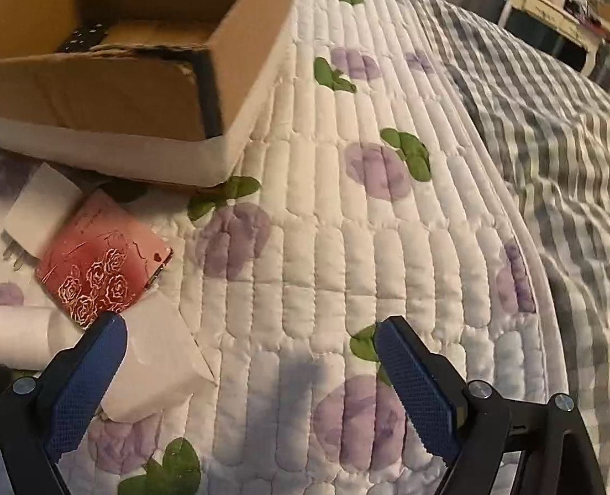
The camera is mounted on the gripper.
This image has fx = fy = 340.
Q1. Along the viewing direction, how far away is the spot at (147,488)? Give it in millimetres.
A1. 120 millimetres

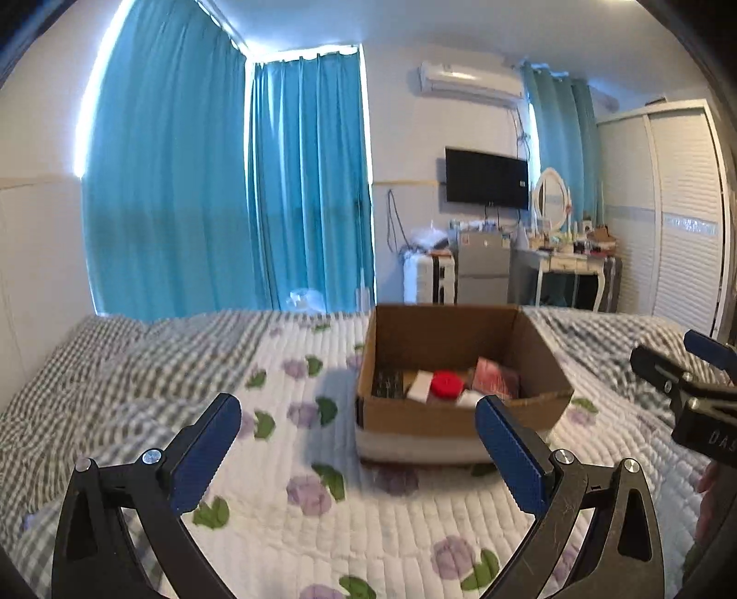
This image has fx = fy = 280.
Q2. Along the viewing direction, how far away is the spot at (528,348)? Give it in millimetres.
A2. 328 millimetres

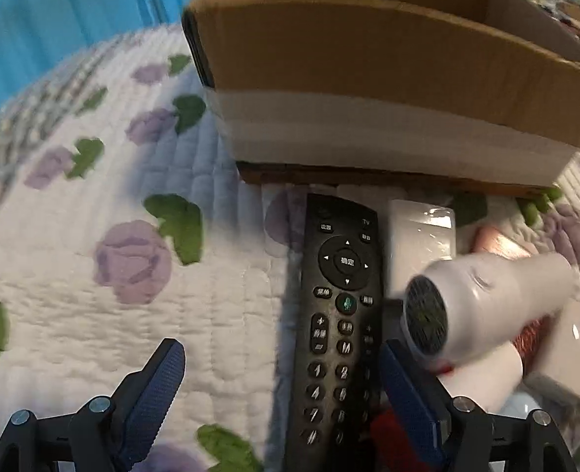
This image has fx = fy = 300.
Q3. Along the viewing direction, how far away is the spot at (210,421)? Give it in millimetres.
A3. 111 millimetres

